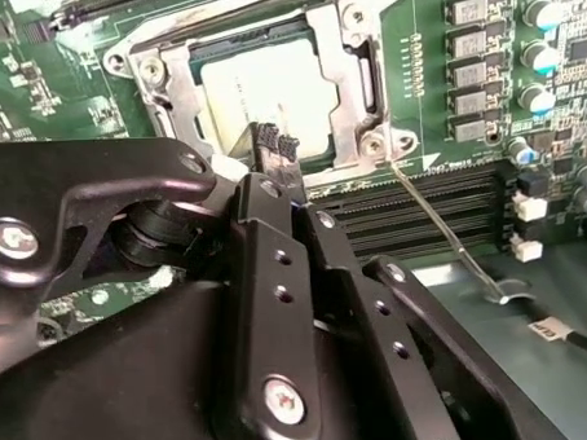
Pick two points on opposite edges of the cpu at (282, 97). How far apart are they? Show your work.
Real size ≈ 4.7 cm
Endpoints: (202, 97), (335, 97)
Apparent size = 335 − 202 = 133 px
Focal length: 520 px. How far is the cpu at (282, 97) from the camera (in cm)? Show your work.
Depth = focal length × real size / apparent size = 520 × 4.7 / 133 = 18.4 cm
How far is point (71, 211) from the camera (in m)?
0.090
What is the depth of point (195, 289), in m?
0.090
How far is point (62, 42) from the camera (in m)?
0.179
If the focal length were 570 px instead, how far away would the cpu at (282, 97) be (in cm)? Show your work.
Depth = focal length × real size / apparent size = 570 × 4.7 / 133 = 20.1 cm
